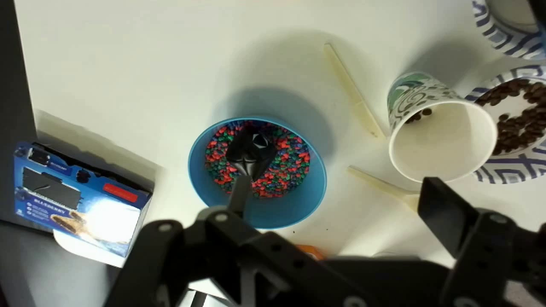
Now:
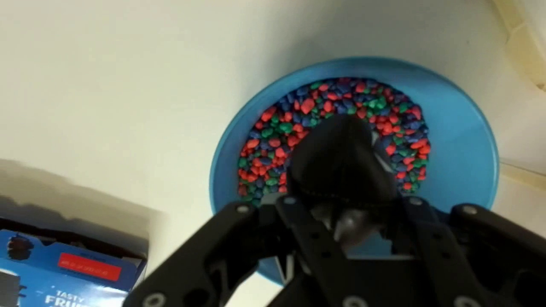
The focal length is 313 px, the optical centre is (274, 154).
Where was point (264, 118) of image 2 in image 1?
[220, 131]
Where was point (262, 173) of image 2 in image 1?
[218, 158]
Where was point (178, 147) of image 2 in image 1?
[176, 134]
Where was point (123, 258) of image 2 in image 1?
[139, 190]
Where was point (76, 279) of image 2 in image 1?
[112, 197]
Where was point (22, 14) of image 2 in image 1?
[99, 54]
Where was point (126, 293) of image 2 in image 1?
[139, 211]
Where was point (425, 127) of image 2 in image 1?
[305, 146]
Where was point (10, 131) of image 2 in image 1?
[82, 111]
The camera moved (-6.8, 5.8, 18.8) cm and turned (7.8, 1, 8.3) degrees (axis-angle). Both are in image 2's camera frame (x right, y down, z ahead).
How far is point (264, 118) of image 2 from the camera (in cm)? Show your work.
In image 1: (220, 131)
Lens distortion: small
Without the rotation = (220, 131) rotated by (-7.8, -1, -8.3) degrees = (215, 182)
Parallax in y = 182 - 118 = 64 px
Pixels from centre = 182 - 154 = 28 px
Depth = (focal length * move down - pixels from centre * move ahead) / parallax = (313 * 5.8 - 28 * 18.8) / 64 = (1815.4 - 526.4) / 64 = 1289 / 64 = 20.1 cm
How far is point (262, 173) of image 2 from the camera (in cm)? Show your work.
In image 1: (218, 158)
Lens distortion: small
Without the rotation = (218, 158) rotated by (-7.8, -1, -8.3) degrees = (216, 210)
Parallax in x = 216 - 262 = -46 px
Pixels from centre = 216 - 274 = -58 px
Depth = (focal length * move right - pixels from centre * move ahead) / parallax = (313 * (-6.8) - (-58) * 18.8) / (-46) = (-2128.4 - (-1090.4)) / (-46) = -1038 / (-46) = 22.6 cm
